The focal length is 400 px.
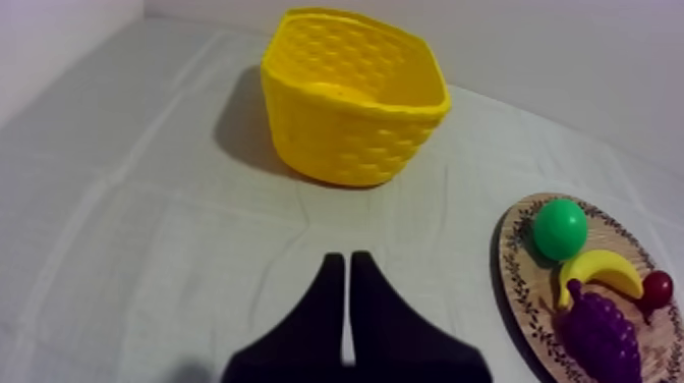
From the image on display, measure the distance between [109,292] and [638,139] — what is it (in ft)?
3.25

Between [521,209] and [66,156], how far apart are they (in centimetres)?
54.4

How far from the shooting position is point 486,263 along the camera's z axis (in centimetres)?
39.2

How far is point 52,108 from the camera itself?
1.354 ft

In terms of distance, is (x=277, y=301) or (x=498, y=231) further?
(x=498, y=231)

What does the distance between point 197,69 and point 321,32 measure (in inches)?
7.75

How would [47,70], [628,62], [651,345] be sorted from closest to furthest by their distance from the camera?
[651,345] < [47,70] < [628,62]

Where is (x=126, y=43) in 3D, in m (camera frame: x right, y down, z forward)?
(-0.371, -0.261, 0.570)

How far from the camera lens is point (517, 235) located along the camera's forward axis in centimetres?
41.8

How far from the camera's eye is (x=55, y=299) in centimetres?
25.2

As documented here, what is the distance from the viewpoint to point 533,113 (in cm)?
71.9

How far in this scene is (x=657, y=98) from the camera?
2.089ft

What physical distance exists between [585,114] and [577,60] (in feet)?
0.41

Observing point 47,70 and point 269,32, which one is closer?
point 47,70

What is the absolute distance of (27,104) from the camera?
0.40 m

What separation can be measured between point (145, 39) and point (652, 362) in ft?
2.88

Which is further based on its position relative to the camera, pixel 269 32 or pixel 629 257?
pixel 269 32

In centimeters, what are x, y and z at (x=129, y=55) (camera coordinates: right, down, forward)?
(-34.1, -22.4, 54.0)

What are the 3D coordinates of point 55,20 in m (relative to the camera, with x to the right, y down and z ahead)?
(-0.400, -0.243, 0.402)

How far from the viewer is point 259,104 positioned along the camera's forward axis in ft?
1.68

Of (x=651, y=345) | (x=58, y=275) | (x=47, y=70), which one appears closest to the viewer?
(x=58, y=275)

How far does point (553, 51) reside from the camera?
2.058 ft

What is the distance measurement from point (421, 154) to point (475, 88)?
0.888 feet
